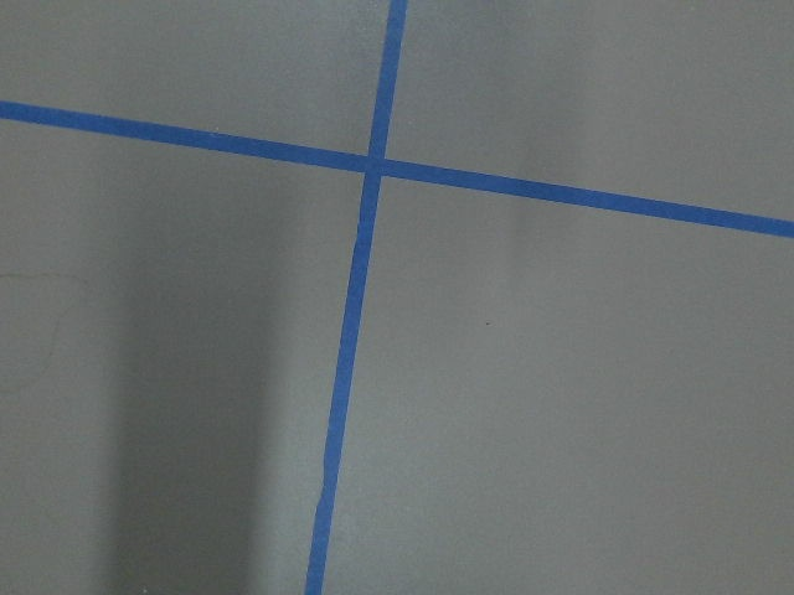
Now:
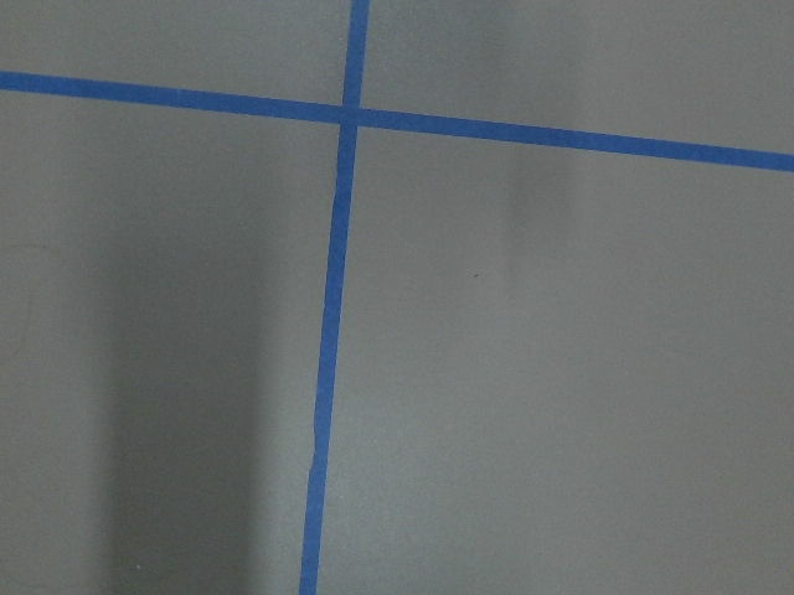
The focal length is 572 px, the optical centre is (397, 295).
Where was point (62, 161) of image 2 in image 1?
[96, 196]
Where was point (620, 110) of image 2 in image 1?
[627, 172]
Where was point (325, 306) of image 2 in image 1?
[342, 344]
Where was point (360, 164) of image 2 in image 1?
[382, 211]
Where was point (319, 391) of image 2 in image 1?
[332, 425]
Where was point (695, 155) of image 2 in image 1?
[694, 216]
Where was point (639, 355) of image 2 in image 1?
[635, 401]
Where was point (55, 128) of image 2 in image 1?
[91, 163]
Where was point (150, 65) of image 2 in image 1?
[186, 108]
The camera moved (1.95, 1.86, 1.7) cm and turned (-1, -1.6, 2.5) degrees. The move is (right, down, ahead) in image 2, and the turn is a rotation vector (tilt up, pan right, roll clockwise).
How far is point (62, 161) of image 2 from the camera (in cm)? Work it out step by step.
Match in image 1: (96, 196)
Lens distortion: small
With the camera's turn undone = (96, 196) rotated by (1, 1.6, -2.5) degrees = (111, 200)
Shift in x = 111 − 62 = 49 px
Pixels from centre = 111 − 397 = -286 px
Depth = (focal length × move right − pixels from centre × move ahead) ÷ shift = (572 × 1.95 − (-286) × 1.7) ÷ 49 = (1115.4 − (-486.2)) ÷ 49 = 1601.6 ÷ 49 = 32.7 cm
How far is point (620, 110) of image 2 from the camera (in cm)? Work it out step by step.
Match in image 1: (627, 172)
Lens distortion: small
With the camera's turn undone = (627, 172) rotated by (1, 1.6, -2.5) degrees = (641, 150)
Shift in y = 150 − 110 = 40 px
Pixels from centre = 150 − 295 = -145 px
Depth = (focal length × move down − pixels from centre × move ahead) ÷ shift = (572 × 1.86 − (-145) × 1.7) ÷ 40 = (1063.92 − (-246.5)) ÷ 40 = 1310.42 ÷ 40 = 32.8 cm
